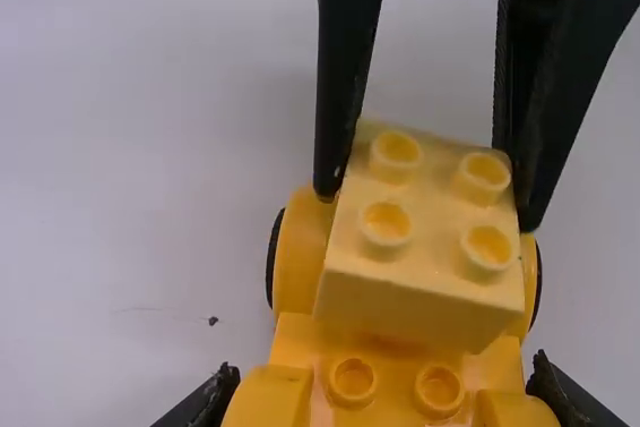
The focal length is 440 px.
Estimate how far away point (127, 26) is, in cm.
19.9
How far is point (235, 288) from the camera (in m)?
0.119
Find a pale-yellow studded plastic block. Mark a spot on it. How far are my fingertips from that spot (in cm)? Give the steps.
Where the fingertips would meet: at (373, 392), depth ≈ 9.5 cm
Pale-yellow studded plastic block: at (423, 267), depth ≈ 7.5 cm
Ahead = object depth - fingertip depth = 7.5 - 9.5 = -2.0 cm
Right of the fingertips ≈ 0.8 cm
Down from the fingertips ≈ -2.8 cm
Total distance = √(ahead² + right² + down²) = √((-2.0)² + 0.8² + (-2.8)²) = 3.5 cm
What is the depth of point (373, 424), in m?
0.083
